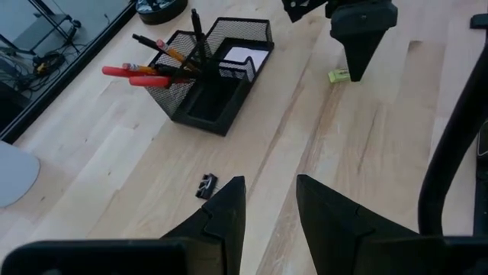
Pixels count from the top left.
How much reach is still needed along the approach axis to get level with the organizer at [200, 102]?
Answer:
Approximately 0.306 m.
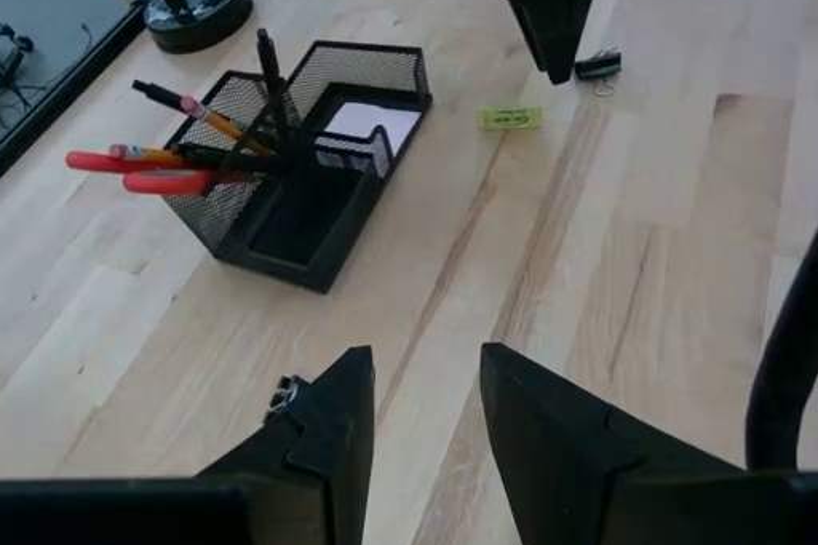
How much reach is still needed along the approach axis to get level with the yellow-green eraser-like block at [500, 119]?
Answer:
Approximately 0.340 m.
